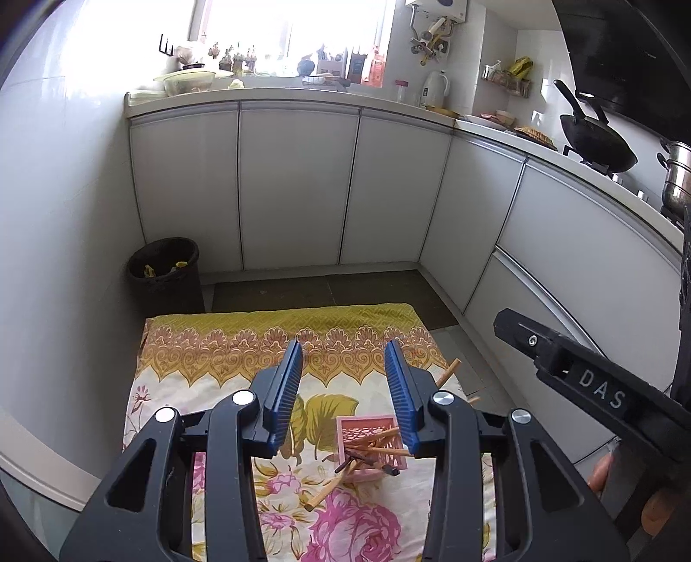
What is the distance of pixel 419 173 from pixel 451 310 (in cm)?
59.9

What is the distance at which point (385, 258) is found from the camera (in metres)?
1.217

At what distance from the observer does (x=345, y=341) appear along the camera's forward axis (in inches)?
20.43

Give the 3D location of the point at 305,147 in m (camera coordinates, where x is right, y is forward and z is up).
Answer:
(-0.136, 0.803, 0.453)

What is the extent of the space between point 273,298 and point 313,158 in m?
0.565

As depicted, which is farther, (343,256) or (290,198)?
(343,256)

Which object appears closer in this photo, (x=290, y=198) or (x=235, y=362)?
(x=235, y=362)

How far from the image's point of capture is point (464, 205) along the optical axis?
92.3cm

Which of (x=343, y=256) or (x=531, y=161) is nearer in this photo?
(x=531, y=161)

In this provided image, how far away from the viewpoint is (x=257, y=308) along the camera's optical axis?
39.29 inches

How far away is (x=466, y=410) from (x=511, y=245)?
836mm

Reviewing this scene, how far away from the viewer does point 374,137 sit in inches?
33.23

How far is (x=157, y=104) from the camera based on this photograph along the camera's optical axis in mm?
531

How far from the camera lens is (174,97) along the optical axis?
1.772 feet

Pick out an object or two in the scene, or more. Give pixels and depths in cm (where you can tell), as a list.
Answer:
- floral cloth (276,359)
- steel pot (678,174)
- wok (597,139)
- pink lattice basket (365,431): 30.3 cm
- dark waste bin (165,271)

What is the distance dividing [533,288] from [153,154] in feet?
4.197

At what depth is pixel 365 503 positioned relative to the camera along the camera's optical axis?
10.98 inches

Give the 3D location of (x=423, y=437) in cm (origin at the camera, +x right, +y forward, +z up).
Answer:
(2.3, 6.8, -4.7)
